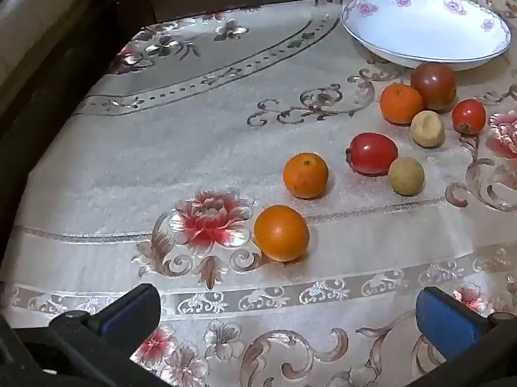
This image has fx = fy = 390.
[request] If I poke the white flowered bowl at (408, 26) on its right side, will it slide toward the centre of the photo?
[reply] Yes
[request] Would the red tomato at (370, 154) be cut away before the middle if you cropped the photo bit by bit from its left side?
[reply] No
